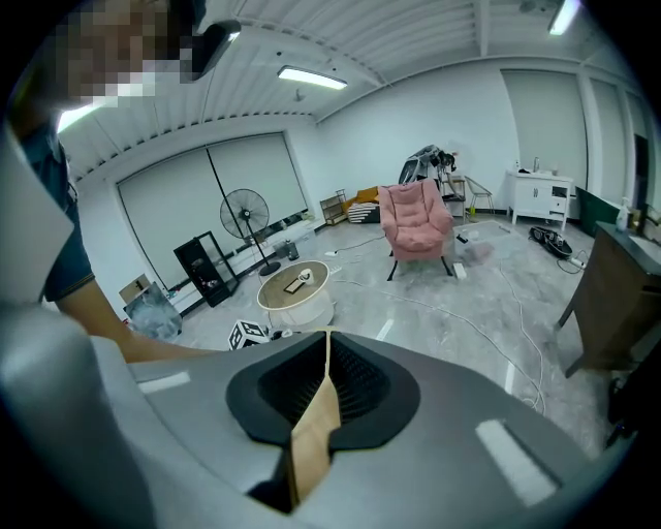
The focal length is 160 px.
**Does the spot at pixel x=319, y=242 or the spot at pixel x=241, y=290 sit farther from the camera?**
the spot at pixel x=319, y=242

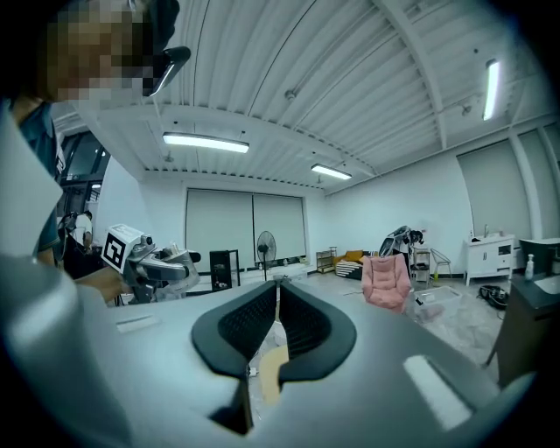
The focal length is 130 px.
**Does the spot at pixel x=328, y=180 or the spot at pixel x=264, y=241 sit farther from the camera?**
the spot at pixel x=328, y=180

